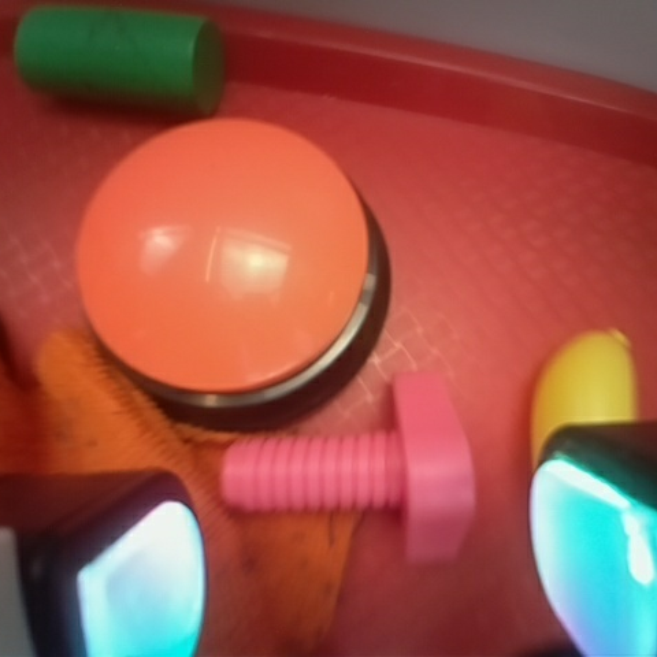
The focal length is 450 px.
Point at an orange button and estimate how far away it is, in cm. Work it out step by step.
Position in the image: (223, 247)
Opposite edges: (77, 255), (367, 255)
Apparent size = 367 − 77 = 290 px
Real size ≈ 6.8 cm
Distance from the camera = focal length × real size / apparent size = 450 × 6.8 / 290 = 10.6 cm
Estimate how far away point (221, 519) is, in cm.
10.1
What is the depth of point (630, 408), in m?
0.123
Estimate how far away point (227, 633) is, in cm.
9.1
